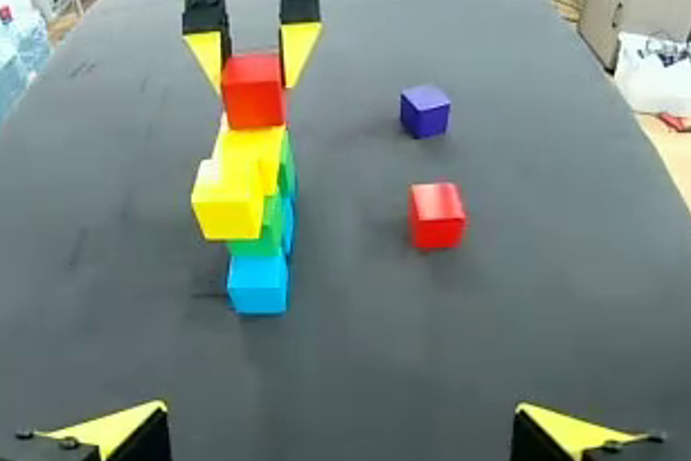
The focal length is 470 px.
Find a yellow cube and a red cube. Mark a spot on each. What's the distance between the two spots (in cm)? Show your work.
Yellow cube: pixel (223, 190), depth ≈ 23.0 cm
Red cube: pixel (435, 205), depth ≈ 29.5 cm
Difference across the image ≈ 11.8 cm
Depth difference = 29.5 − 23.0 = 6.5 cm
Total distance = √(difference across the image² + depth difference²) = √(11.8² + 6.5²) = 13.5 cm
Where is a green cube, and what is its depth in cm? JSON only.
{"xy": [268, 239], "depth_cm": 26.3}
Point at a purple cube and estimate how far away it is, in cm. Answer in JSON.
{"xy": [424, 104], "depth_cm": 36.0}
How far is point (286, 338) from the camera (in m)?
0.276
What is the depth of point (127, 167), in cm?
37.4
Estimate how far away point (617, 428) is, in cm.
22.7
